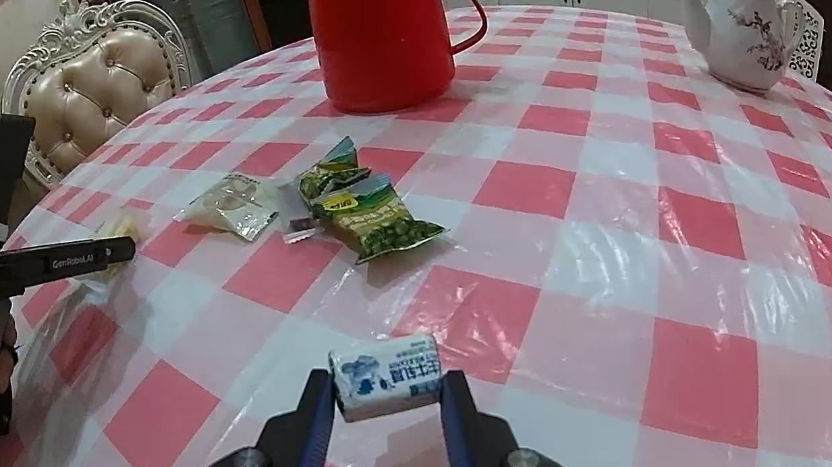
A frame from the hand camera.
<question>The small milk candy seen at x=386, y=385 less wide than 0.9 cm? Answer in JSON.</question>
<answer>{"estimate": false}</answer>
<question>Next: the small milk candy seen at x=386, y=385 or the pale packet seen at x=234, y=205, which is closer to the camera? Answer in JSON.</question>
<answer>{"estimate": "small milk candy"}</answer>
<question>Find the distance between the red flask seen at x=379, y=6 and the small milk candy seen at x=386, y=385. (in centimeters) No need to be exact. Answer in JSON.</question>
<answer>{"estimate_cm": 32}</answer>
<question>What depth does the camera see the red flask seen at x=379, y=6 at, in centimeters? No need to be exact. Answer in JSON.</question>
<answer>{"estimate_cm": 30}</answer>
